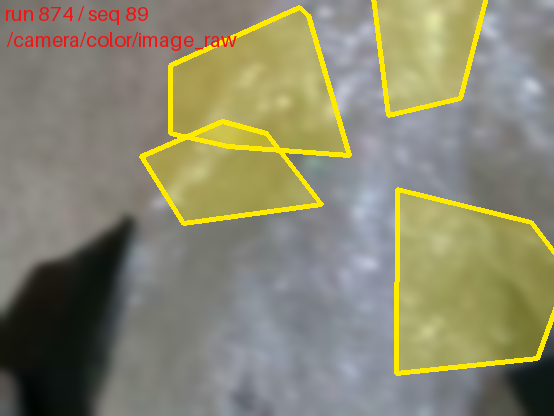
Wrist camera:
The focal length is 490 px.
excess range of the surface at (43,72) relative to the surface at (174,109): 0.036 metres
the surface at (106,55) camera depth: 0.200 metres
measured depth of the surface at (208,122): 0.169 metres
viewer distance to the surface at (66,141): 0.201 metres
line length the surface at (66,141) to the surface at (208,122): 0.071 metres
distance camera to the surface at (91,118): 0.197 metres
